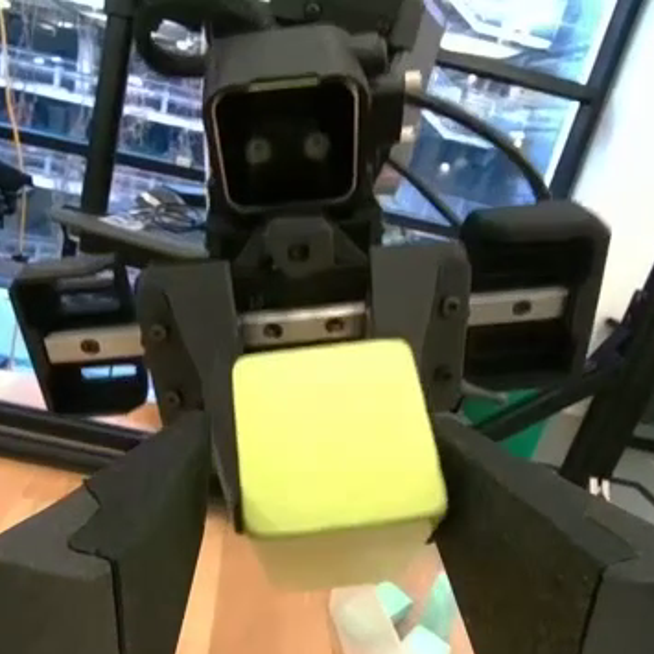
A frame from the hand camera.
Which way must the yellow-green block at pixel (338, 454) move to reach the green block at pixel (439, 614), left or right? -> Right.
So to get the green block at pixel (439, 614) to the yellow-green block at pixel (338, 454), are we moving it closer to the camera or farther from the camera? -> Closer.
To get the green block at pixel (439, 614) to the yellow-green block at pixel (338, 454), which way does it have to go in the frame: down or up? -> Up.
